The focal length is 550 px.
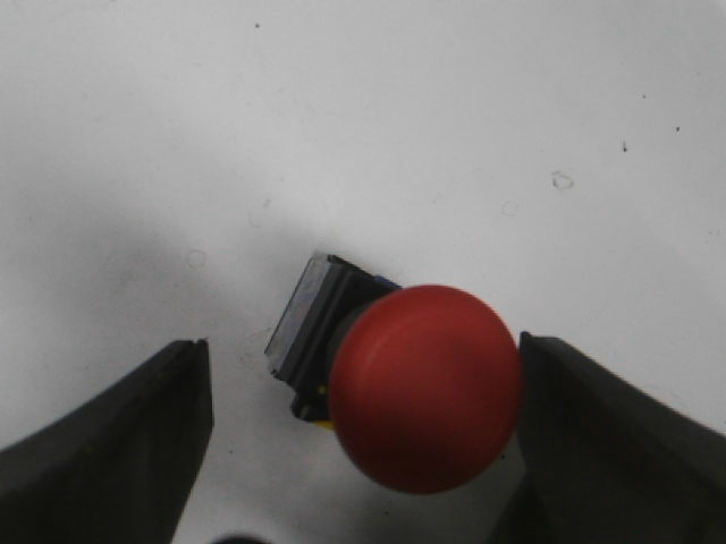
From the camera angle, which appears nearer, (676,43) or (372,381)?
(372,381)

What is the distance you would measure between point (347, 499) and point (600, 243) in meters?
0.128

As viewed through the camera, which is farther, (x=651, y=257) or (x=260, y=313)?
(x=651, y=257)

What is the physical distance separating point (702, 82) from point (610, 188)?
63 mm

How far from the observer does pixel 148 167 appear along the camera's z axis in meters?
0.158

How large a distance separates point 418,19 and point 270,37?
50 mm

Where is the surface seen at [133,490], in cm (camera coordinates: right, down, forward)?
(-3.4, 3.6, 8.3)

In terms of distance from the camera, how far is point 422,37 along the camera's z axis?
18.4 centimetres

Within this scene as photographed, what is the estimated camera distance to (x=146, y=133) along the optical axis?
0.516 feet

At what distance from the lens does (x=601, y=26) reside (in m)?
0.208

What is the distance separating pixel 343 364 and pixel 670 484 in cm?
5.3

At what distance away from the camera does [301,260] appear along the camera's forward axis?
17.3cm

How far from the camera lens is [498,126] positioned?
194 mm

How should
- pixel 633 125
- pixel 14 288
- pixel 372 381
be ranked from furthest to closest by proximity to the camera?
pixel 633 125 → pixel 14 288 → pixel 372 381

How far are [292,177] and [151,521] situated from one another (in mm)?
106

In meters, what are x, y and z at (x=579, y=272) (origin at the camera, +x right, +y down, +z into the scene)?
(0.079, 0.010, 0.206)

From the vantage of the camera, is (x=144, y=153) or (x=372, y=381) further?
(x=144, y=153)

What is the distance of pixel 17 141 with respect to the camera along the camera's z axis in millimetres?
147

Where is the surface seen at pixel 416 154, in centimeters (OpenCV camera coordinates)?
(1.8, -3.1, 18.5)

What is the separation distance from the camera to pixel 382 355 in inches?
3.95

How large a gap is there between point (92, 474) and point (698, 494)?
7.3 cm

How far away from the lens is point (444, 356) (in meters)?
0.104

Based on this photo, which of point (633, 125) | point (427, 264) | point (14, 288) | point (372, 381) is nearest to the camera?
point (372, 381)
